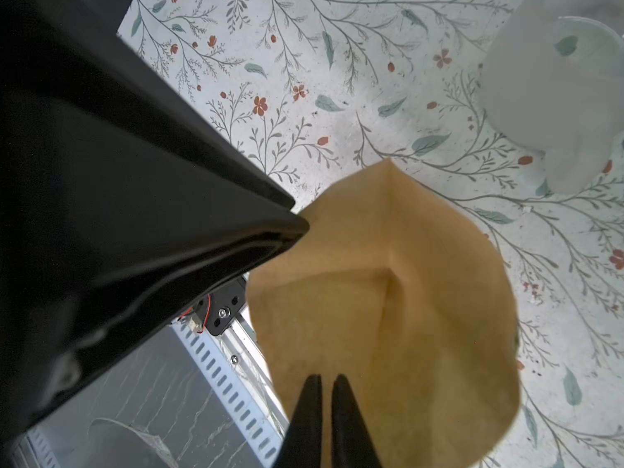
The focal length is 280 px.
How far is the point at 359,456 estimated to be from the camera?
6.1 cm

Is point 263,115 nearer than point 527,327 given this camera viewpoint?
No

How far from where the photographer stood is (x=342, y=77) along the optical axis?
26.0 centimetres

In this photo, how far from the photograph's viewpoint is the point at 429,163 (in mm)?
232

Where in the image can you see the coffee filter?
[395,311]

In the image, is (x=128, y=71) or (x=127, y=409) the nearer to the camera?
(x=128, y=71)

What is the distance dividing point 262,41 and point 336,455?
33.5 cm

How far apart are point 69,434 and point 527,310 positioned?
0.627 meters

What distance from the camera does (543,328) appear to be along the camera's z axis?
202mm

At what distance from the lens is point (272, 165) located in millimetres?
293

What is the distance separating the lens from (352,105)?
257 millimetres

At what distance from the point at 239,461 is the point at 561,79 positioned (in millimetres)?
419

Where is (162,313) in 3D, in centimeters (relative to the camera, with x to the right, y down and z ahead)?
(-3.8, 1.9, 7.4)

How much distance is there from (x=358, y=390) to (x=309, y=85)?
10.14 inches

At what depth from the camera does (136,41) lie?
0.367m

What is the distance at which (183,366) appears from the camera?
34.8 centimetres

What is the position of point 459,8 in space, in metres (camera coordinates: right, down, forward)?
(0.121, -0.173, 0.219)

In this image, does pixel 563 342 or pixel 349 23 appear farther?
pixel 349 23
